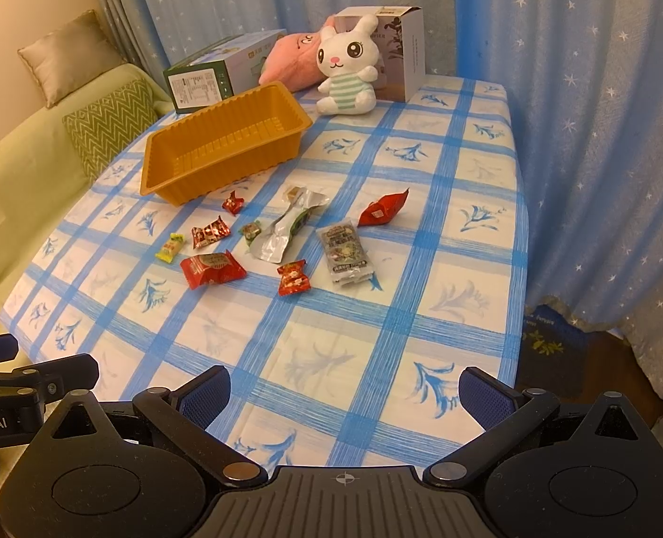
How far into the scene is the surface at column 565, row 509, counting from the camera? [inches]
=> 1.5
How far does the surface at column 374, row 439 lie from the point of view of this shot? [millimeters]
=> 267
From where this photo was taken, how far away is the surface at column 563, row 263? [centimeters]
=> 86.4
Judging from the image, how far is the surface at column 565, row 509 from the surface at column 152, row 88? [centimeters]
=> 181.1
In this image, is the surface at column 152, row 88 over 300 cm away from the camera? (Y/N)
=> N.
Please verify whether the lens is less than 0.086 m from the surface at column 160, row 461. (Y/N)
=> Y.
